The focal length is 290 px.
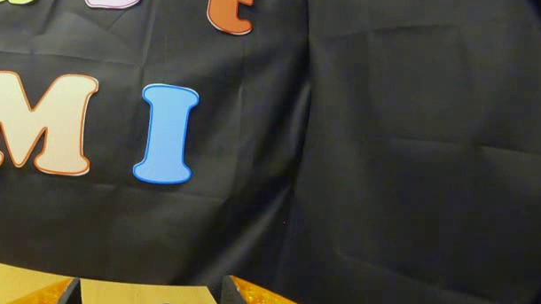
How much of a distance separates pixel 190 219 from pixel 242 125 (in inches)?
15.04

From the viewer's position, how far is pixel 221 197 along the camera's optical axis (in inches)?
34.03

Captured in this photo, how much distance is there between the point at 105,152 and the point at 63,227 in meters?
0.284

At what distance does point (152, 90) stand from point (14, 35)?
0.525 m

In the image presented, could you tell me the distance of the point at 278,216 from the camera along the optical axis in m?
1.002

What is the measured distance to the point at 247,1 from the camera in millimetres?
1056

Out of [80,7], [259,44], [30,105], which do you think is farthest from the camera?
[259,44]

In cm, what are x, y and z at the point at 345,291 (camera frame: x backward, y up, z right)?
(-78.1, -46.4, 27.7)

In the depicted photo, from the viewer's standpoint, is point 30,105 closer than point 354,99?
Yes

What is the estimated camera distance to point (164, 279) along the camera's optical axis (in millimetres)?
768

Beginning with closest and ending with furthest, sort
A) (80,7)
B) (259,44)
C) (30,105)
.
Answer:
(30,105)
(80,7)
(259,44)

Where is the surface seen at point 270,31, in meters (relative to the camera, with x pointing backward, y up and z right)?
(-1.075, 0.542, 0.041)

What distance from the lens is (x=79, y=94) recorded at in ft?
2.211

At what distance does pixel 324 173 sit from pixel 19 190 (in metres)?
0.968

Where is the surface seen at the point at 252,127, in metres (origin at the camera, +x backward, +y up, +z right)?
(-0.954, 0.093, -0.059)

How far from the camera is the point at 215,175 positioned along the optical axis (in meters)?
0.869

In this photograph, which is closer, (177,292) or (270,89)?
(177,292)

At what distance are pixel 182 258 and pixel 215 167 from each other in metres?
0.341

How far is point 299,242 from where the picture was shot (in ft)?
3.156

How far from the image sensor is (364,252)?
794 millimetres

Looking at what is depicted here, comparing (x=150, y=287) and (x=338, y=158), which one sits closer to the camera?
(x=150, y=287)

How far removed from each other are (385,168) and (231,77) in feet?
1.984

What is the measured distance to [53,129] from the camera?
622 mm
